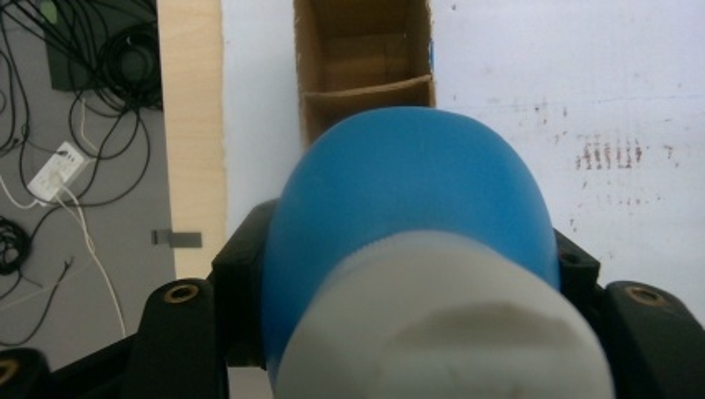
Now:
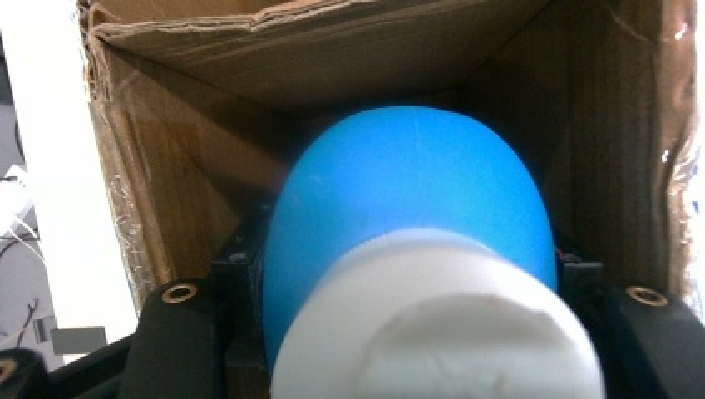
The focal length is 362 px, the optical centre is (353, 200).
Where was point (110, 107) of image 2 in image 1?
[303, 111]
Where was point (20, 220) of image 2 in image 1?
[66, 188]
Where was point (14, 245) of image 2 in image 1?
[57, 209]
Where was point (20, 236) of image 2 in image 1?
[65, 202]
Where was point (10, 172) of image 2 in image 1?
[62, 147]
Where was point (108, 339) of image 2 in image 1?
[203, 240]
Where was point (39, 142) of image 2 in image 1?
[175, 121]
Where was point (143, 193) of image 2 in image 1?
[305, 133]
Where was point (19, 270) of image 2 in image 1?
[60, 231]
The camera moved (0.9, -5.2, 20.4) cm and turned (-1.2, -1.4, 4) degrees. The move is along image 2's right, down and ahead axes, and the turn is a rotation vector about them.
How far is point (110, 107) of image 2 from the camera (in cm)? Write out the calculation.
In image 1: (303, 111)
Lens distortion: small
With the camera's turn undone = (303, 111) rotated by (1.2, 1.4, -4) degrees = (305, 107)
Disparity in x = 305 - 110 = 195 px
Pixels from centre = 305 - 353 = -48 px
Depth = (focal length * move right - pixels from centre * move ahead) / disparity = (362 * 0.9 - (-48) * 20.4) / 195 = (325.8 - (-979.2)) / 195 = 1305 / 195 = 6.7 cm
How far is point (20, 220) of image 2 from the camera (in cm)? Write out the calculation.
In image 1: (66, 188)
Lens distortion: small
With the camera's turn undone = (66, 188) rotated by (1.2, 1.4, -4) degrees = (80, 200)
Disparity in x = 80 - 20 = 60 px
Pixels from centre = 80 - 353 = -273 px
Depth = (focal length * move right - pixels from centre * move ahead) / disparity = (362 * 0.9 - (-273) * 20.4) / 60 = (325.8 - (-5569.2)) / 60 = 5895 / 60 = 98.2 cm
